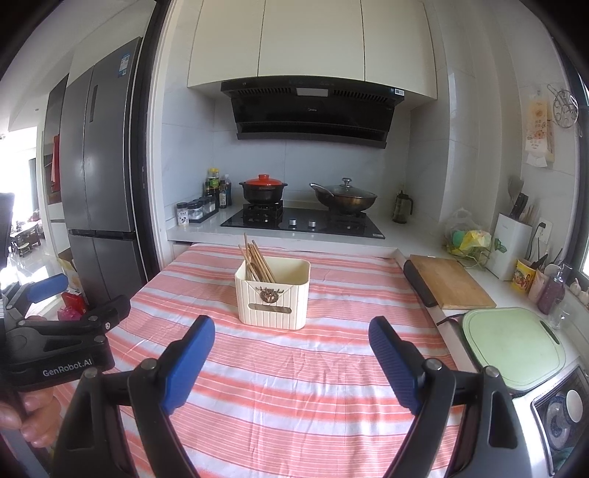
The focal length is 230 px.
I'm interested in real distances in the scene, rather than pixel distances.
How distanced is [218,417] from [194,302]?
1.122ft

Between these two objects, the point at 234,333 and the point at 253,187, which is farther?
the point at 253,187

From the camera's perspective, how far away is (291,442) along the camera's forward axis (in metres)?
0.257

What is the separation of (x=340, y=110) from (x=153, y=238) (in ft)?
3.711

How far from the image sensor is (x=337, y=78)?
0.784m

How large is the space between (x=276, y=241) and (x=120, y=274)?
0.943m

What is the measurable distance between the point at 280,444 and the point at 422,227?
1.135 m

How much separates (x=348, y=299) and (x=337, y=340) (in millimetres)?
167

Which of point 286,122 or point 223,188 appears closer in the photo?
point 286,122

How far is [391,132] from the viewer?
3.802ft

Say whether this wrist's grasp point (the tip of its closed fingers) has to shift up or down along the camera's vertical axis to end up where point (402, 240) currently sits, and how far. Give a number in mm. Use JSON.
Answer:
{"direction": "up", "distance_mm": 101}

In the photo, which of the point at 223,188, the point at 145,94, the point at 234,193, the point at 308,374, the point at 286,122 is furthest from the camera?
the point at 234,193

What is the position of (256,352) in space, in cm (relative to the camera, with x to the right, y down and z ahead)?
(-7.0, 20.3, 43.4)

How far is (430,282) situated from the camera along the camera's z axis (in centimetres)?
57.6

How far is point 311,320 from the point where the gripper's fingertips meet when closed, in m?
0.427

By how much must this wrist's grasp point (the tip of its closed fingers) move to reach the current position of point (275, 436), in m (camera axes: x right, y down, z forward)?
(-0.025, 0.246, 0.136)

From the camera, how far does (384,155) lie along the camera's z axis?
1221mm

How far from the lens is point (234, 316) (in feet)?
1.751

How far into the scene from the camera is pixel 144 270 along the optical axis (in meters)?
0.977

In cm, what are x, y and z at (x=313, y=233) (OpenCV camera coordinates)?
(9.8, -8.8, 95.8)

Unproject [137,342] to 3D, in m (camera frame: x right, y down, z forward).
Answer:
(-0.354, 0.204, 0.406)

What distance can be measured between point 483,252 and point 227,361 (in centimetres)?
97.8

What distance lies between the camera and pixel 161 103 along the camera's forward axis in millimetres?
687

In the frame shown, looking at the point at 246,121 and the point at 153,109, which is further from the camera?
the point at 246,121

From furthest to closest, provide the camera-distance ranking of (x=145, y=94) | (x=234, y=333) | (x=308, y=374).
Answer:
(x=145, y=94)
(x=234, y=333)
(x=308, y=374)

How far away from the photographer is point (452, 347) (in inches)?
15.20

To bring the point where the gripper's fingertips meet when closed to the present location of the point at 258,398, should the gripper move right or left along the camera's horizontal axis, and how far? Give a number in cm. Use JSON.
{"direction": "left", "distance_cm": 5.7}
